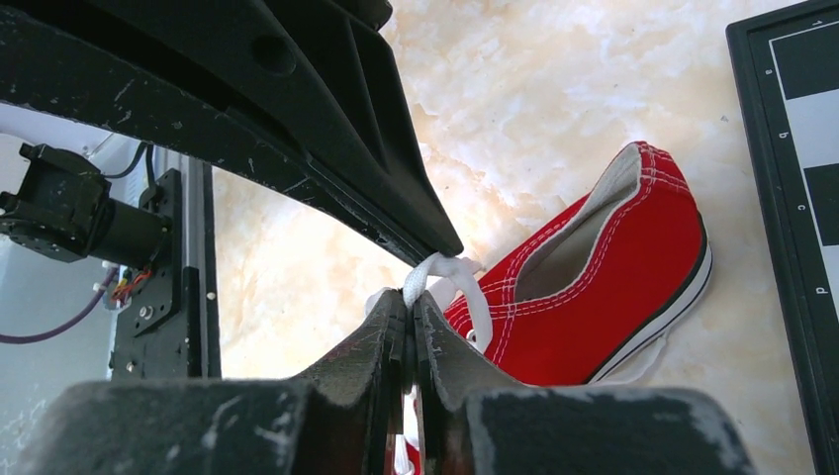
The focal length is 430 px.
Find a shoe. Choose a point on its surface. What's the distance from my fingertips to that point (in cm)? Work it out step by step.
Where the fingertips would meet: pixel (408, 299), depth ≈ 14.9 cm
Shoe: pixel (602, 281), depth ≈ 17.4 cm
Forward = object depth - fingertip depth = 17.4 - 14.9 = 2.5 cm
Right of the fingertips ≈ 7.8 cm
Down from the fingertips ≈ -0.4 cm
Distance = √(forward² + right² + down²) = √(2.5² + 7.8² + (-0.4)²) = 8.2 cm
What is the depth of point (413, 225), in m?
0.125
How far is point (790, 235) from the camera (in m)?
0.176
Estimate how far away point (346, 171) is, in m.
0.113
